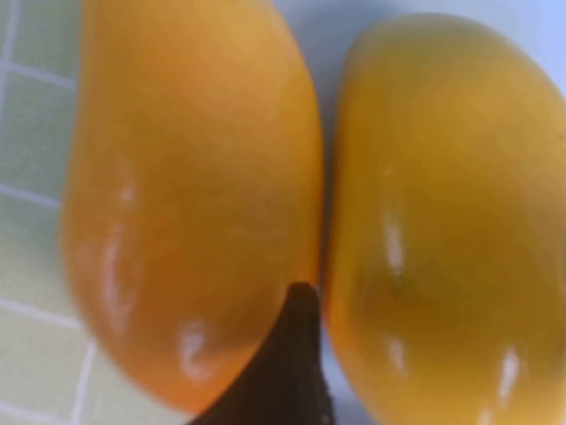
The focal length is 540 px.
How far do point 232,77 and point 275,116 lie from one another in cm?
1.4

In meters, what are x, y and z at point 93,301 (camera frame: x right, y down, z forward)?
(-0.046, 0.022, 0.131)

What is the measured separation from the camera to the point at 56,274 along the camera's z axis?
0.620 ft

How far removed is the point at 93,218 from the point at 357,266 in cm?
6.4

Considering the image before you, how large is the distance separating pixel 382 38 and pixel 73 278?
9.9 centimetres

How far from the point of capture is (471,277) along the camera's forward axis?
0.383 feet

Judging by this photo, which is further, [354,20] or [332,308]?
[354,20]

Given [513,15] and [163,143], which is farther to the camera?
[513,15]

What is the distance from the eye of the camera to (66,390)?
7.84 inches

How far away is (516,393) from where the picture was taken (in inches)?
4.63

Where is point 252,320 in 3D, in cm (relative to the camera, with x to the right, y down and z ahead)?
(-0.7, 2.6, 12.9)

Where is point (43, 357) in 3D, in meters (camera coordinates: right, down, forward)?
(-0.087, 0.053, 0.196)

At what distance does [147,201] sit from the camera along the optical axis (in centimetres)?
12.6

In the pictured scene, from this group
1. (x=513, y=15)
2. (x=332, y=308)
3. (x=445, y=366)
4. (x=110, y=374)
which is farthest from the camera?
(x=110, y=374)

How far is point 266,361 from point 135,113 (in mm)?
71

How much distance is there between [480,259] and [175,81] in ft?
0.258

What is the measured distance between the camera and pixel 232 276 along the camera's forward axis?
12.7cm

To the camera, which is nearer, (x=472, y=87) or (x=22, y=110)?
(x=472, y=87)

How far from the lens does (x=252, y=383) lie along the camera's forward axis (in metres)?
0.074

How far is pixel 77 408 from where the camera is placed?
0.201 meters

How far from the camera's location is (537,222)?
11.8 centimetres

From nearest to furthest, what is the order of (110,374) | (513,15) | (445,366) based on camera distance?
1. (445,366)
2. (513,15)
3. (110,374)

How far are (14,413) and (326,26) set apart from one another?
0.589 feet
